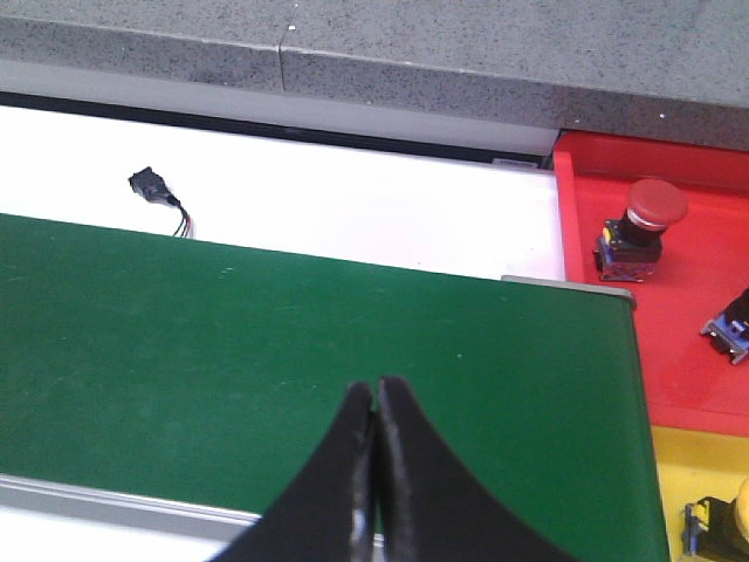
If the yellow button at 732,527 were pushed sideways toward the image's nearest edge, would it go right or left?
right
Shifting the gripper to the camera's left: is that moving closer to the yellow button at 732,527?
no
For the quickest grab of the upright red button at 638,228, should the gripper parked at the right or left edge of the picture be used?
right
